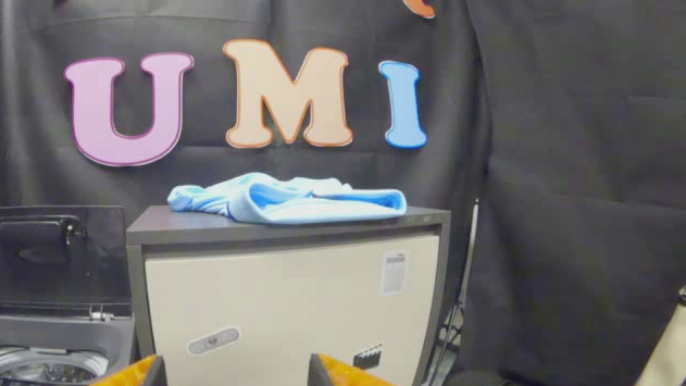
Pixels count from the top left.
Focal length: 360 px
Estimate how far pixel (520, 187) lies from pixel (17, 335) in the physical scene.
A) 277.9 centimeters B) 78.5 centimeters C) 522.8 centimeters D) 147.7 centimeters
D
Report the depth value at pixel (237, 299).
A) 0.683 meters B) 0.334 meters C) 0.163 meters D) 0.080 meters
B
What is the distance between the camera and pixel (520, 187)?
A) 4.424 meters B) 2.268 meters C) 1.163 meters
C
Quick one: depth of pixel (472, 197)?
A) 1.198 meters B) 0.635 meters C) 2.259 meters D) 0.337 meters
A
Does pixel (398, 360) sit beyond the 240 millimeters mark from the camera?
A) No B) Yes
B
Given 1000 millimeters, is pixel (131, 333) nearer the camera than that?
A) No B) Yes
B
